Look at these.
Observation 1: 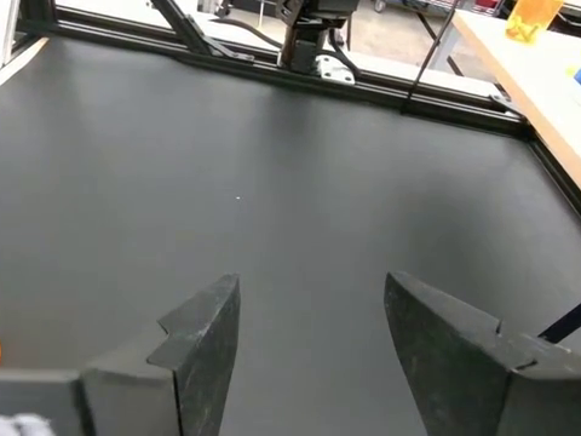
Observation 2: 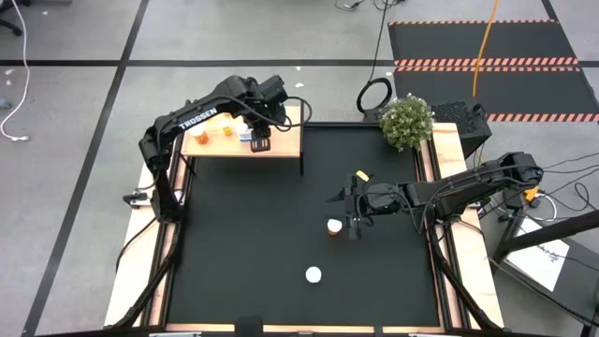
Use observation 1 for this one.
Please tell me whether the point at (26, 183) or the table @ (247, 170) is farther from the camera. the table @ (247, 170)
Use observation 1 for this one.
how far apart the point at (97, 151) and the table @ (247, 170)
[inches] 5.9 in
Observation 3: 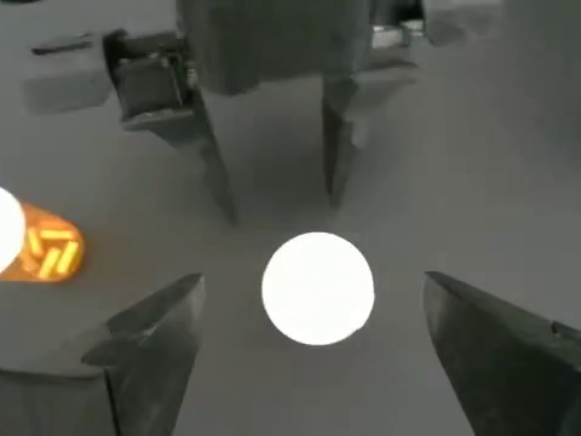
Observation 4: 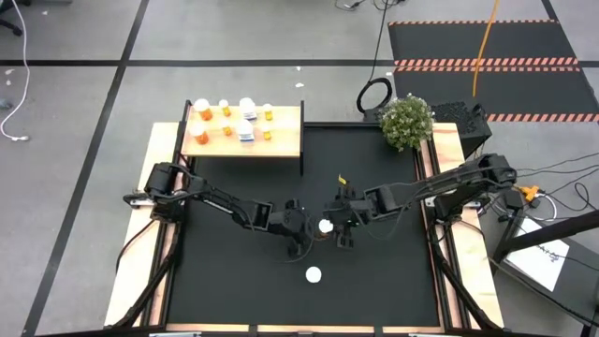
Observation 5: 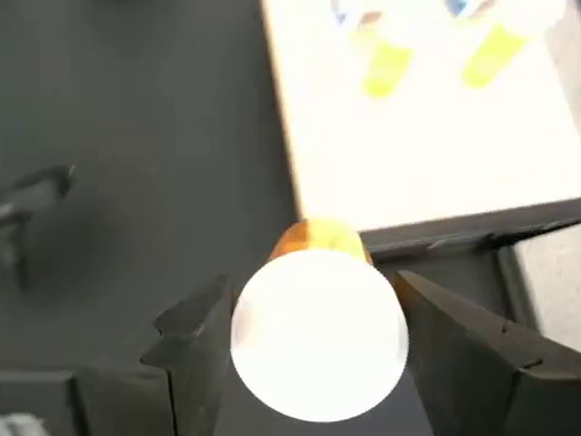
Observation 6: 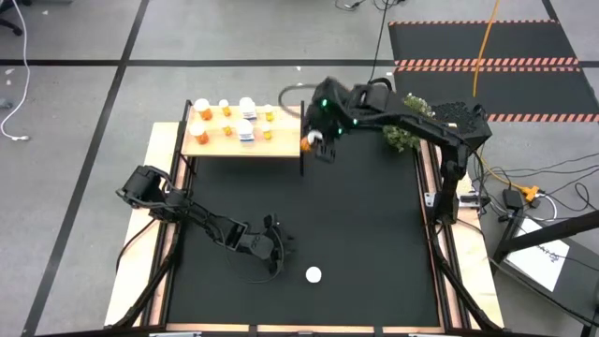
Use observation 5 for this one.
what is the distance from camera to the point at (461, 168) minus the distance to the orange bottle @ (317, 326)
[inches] 7.2 in
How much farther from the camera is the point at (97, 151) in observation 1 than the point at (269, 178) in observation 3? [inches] 5.3 in
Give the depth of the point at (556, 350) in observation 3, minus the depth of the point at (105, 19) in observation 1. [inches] -19.0 in
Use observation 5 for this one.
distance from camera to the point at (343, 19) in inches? 11.6 in
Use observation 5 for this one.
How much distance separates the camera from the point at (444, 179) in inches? 10.7 in
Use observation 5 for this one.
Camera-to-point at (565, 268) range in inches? 48.9 in
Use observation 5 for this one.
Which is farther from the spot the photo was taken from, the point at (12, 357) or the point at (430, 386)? the point at (12, 357)
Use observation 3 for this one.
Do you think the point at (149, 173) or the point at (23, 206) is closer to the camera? the point at (23, 206)
